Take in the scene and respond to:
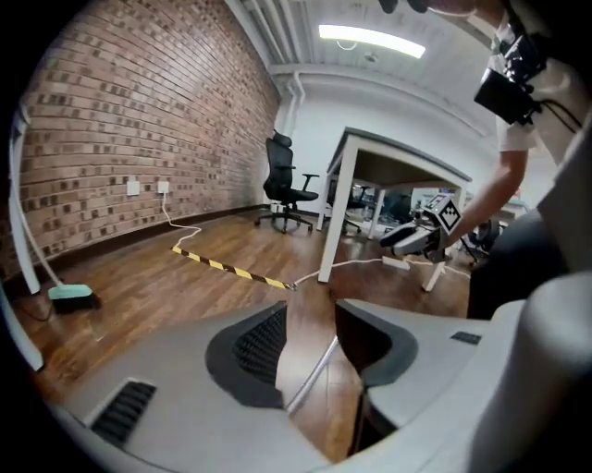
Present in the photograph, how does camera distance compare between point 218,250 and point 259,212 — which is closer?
point 218,250

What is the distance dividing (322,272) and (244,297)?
39.0 cm

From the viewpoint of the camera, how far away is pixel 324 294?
610 mm

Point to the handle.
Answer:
[313,373]

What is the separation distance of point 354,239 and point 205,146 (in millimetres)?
1869

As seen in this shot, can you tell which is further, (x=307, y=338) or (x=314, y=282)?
(x=314, y=282)

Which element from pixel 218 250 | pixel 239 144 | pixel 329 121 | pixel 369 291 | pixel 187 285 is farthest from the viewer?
pixel 329 121

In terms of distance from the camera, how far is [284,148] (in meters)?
1.579

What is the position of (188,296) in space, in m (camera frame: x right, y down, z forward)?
(-0.438, 0.244, 0.420)

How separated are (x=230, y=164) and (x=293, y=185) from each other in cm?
123.4

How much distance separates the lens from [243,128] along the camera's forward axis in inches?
58.40

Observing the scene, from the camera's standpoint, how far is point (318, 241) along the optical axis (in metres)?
1.322

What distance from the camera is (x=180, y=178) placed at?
902mm

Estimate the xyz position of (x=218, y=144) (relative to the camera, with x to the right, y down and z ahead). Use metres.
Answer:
(-0.884, -0.941, 1.198)

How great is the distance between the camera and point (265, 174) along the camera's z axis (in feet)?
8.118

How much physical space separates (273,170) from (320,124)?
1604 mm

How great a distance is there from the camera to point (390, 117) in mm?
1886

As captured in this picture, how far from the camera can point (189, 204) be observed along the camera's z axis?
1.060m
